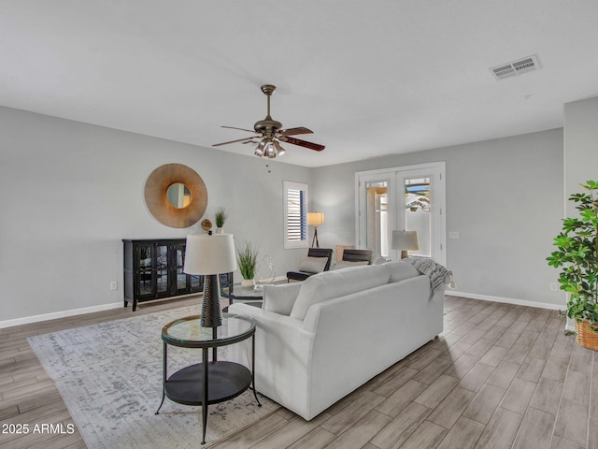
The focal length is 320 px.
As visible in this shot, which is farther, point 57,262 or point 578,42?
point 57,262

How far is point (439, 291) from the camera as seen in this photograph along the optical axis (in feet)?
11.4

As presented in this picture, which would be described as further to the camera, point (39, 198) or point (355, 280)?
point (39, 198)

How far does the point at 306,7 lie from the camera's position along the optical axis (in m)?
2.09

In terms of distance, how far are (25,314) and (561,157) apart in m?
7.78

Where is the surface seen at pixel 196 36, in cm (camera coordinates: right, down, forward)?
(-78, -144, 243)

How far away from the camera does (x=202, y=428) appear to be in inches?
77.8

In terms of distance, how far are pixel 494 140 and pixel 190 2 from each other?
515 cm

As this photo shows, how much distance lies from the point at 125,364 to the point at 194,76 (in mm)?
2797

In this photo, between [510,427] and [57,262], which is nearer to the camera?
[510,427]

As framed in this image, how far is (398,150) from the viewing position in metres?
6.11

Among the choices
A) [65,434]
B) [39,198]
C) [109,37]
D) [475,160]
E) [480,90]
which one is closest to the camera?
[65,434]

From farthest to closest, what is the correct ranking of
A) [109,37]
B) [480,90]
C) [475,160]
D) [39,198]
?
[475,160], [39,198], [480,90], [109,37]

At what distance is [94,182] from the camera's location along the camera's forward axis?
467 cm

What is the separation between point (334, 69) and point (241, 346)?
2.57 metres

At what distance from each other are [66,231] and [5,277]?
0.85 meters

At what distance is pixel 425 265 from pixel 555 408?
5.05 feet

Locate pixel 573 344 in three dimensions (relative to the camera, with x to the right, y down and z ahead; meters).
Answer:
(2.94, 1.29, 3.40)

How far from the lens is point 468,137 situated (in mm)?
5223

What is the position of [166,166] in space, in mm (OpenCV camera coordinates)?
(-2253, -979, 5406)

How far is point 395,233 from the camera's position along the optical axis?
488cm

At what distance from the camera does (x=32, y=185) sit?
4.16 m

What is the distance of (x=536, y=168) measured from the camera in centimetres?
491
